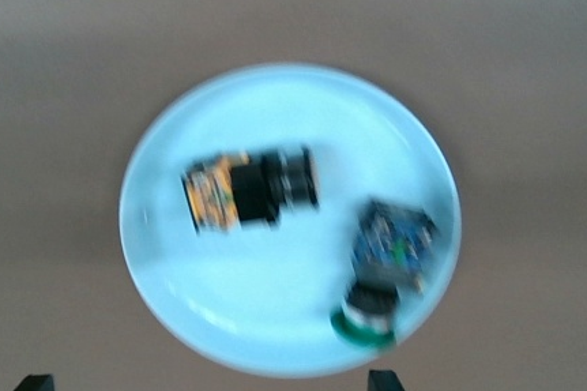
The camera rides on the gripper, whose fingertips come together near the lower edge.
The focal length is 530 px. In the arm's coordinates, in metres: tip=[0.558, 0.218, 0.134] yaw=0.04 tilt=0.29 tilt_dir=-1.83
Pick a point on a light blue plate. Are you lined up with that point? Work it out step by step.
Light blue plate: at (251, 293)
Where the gripper would land: (246, 223)
Offset right in the image: about 0.000 m
Offset up in the image: about -0.059 m
Image right, in the arm's axes = (cos(yaw), sin(yaw)) = (cos(0.04), sin(0.04)) = (0.999, 0.040)
Image up, in the arm's axes = (-sin(yaw), cos(yaw)) = (-0.040, 0.999)
Move = offset right * image right + offset up * image up = 0.000 * (0.999, 0.040) + (-0.059) * (-0.040, 0.999) = (0.002, -0.059) m
Target = tip + move = (0.558, 0.218) + (0.002, -0.059) = (0.560, 0.159) m
Length of the move = sqrt(0.002^2 + (-0.059)^2) = 0.059 m
Lined up (within 0.02 m)? 0.059 >= 0.02, so no
